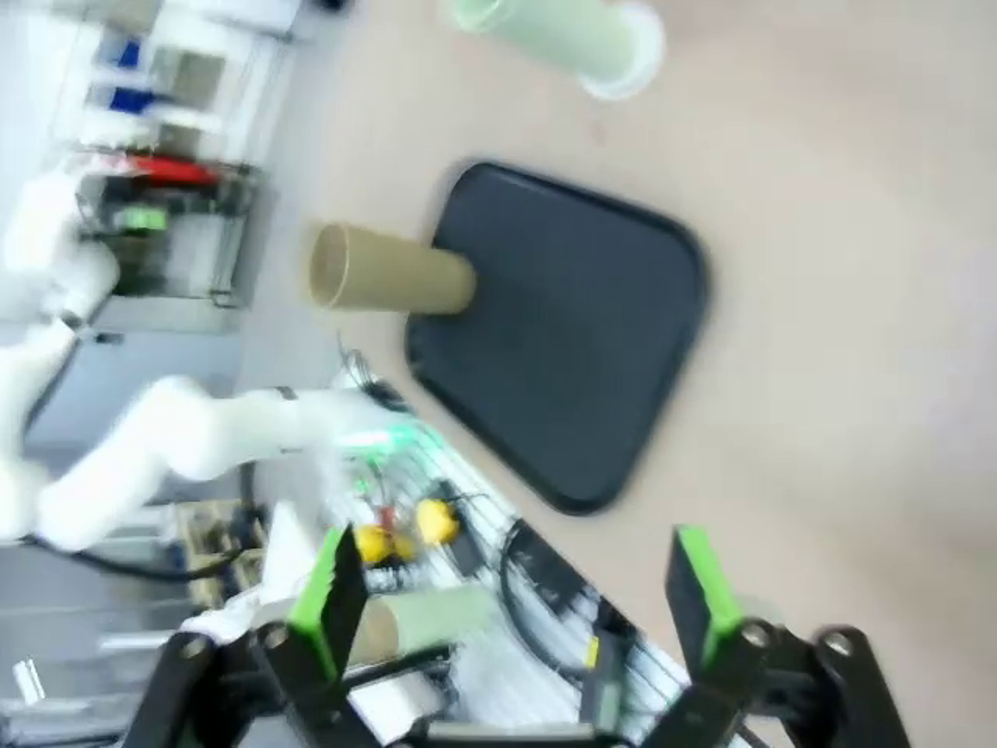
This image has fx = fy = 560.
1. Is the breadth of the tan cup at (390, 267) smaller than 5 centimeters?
nope
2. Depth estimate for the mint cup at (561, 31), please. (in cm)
It's roughly 36 centimeters from the lens.
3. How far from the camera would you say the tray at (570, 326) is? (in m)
Its depth is about 0.49 meters.
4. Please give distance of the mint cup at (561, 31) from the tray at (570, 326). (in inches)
Somewhere around 10 inches.
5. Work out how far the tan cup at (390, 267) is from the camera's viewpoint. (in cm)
It's about 50 centimeters away.
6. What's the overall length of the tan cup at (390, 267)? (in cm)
It comes to about 18 centimeters.
